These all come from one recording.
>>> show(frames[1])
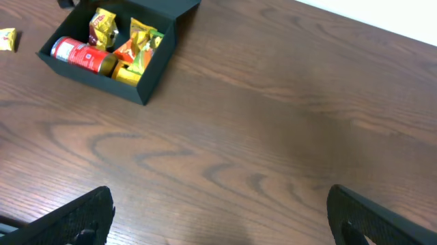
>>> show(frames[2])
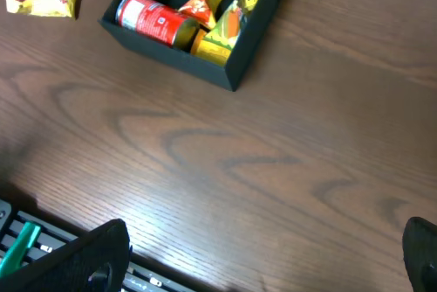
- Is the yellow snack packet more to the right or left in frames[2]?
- Left.
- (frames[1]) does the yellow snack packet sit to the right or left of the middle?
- Left.
